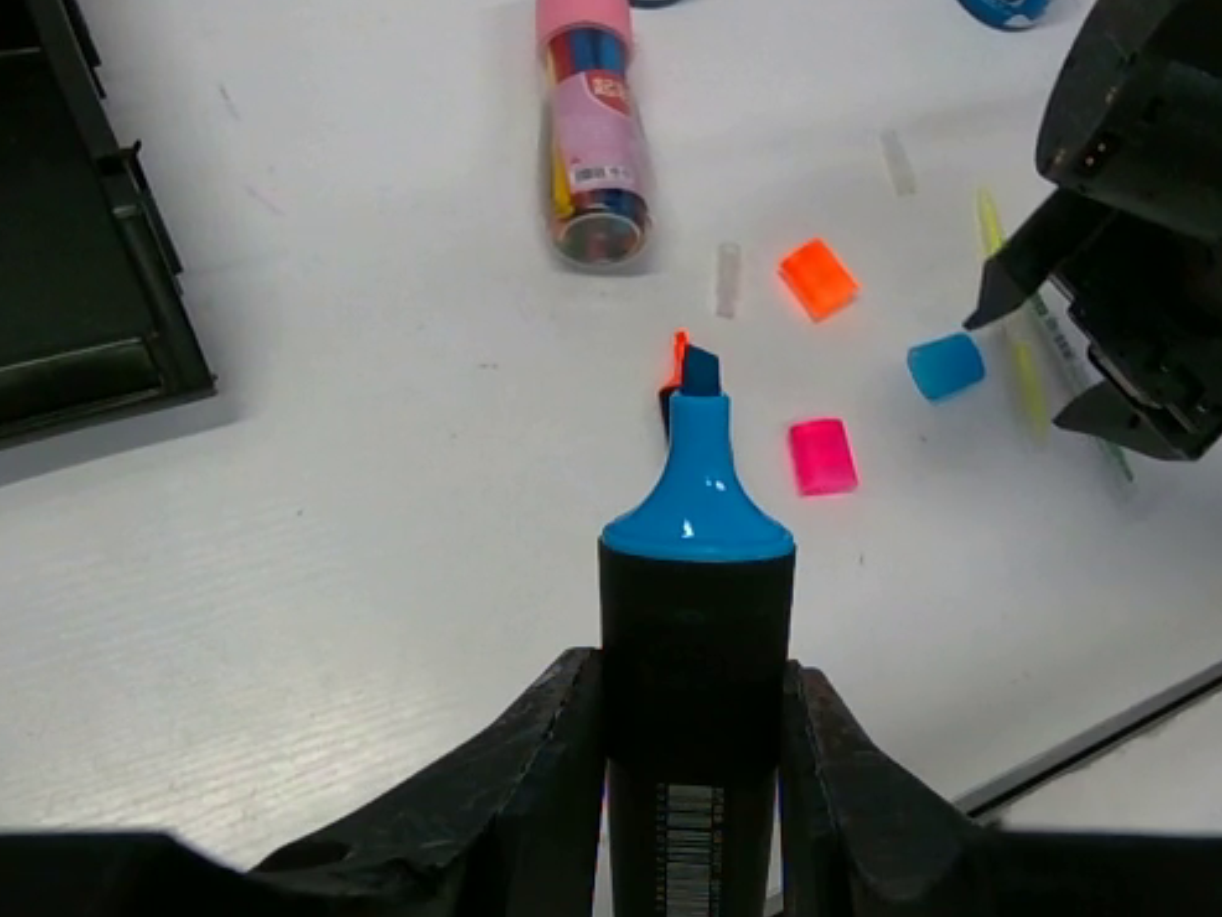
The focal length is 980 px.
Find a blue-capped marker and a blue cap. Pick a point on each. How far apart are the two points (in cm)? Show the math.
Blue-capped marker: at (697, 563), depth ≈ 12.3 cm
Blue cap: at (945, 365), depth ≈ 46.0 cm
Offset in the image plane ≈ 14.3 cm
Depth offset = 46.0 - 12.3 = 33.7 cm
Distance = √(offset in the image plane² + depth offset²) = √(14.3² + 33.7²) = 36.6 cm
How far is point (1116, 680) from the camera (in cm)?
45.1
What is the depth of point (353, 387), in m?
0.38
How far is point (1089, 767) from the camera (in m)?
0.43
